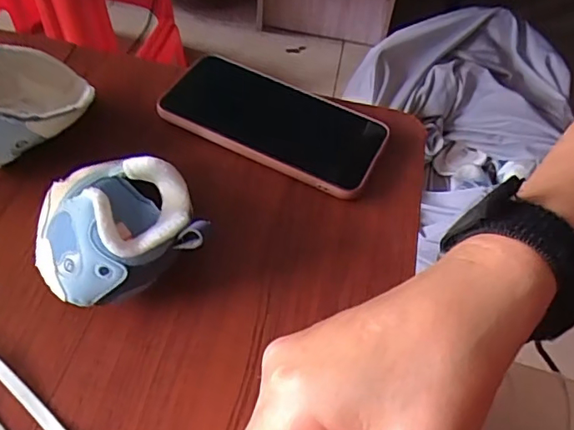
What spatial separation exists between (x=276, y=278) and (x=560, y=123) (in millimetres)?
880

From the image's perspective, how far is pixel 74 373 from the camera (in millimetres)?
288

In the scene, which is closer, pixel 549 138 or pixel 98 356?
pixel 98 356

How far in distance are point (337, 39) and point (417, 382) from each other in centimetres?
131.4

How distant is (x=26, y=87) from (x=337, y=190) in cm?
23.7

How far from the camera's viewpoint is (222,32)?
4.461 ft

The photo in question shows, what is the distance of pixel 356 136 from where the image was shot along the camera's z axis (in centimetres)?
42.9

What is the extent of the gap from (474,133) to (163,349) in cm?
89.4

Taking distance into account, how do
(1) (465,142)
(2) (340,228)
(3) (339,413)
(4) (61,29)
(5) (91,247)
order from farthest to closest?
(1) (465,142)
(4) (61,29)
(2) (340,228)
(5) (91,247)
(3) (339,413)

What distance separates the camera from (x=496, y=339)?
0.182 m

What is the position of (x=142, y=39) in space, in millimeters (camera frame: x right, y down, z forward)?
(-353, -428, 1328)

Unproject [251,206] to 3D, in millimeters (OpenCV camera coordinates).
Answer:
(-24, -6, 370)

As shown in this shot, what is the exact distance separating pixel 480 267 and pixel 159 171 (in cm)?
18.6

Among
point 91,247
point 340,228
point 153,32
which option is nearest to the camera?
point 91,247

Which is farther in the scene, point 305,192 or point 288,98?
point 288,98

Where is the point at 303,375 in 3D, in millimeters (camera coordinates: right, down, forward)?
(6, 55, 186)

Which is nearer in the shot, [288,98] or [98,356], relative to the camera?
[98,356]

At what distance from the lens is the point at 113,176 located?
330mm

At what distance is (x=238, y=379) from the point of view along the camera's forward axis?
29.5cm

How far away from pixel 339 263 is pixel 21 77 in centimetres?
26.5

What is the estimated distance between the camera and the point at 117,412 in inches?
11.01

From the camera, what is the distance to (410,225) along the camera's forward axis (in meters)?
0.368

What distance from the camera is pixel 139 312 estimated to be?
0.310m
